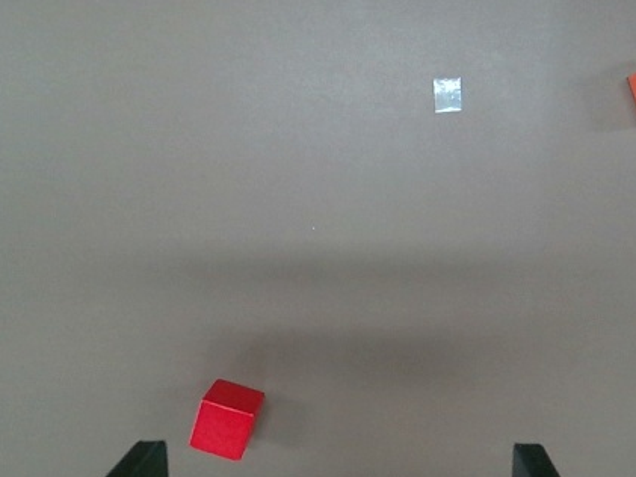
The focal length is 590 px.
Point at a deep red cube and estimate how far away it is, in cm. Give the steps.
Pixel: (228, 411)
Endpoints: (214, 453), (237, 386)
Span in the image = √((237 - 214)² + (453 - 386)²) = 71 px
Actual span ≈ 6.1 cm
Distance from the camera = focal length · actual span / span in the image = 590 · 6.1 / 71 = 50.7 cm
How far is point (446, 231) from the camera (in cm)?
53.9
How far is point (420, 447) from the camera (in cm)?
56.8
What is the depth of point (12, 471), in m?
0.570
